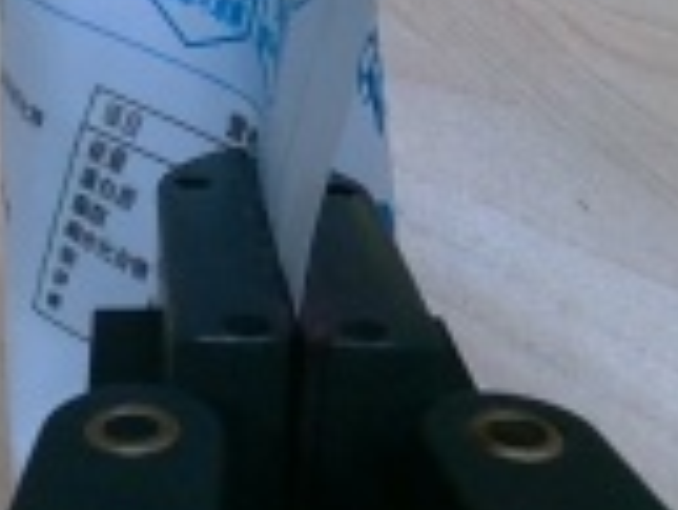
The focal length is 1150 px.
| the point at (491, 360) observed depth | 0.225 meters |
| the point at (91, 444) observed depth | 0.071 meters |
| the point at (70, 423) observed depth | 0.073 meters |
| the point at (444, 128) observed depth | 0.236 meters |
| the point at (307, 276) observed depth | 0.092 meters |
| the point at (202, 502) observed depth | 0.067 meters |
